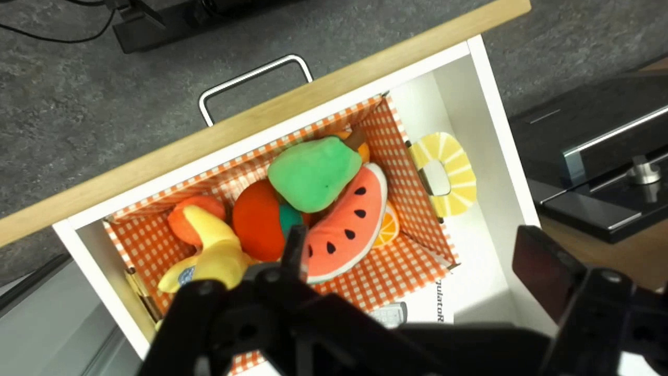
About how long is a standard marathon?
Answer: About 42.2 kilometres
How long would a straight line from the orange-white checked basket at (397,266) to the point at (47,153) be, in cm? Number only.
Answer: 109.6
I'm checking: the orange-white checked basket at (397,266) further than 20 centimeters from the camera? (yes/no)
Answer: yes
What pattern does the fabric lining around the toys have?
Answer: Orange and white checks
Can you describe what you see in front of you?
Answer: I'm looking down at an open white drawer with a wooden front and a metal handle. Inside is a checked basket of plush toy fruit, with a yellow toy slice lying beside it. Parts of a dark gripper show at the bottom, and the floor beyond is grey.
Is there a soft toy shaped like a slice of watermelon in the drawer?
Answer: Yes, a watermelon slice toy is in the drawer.
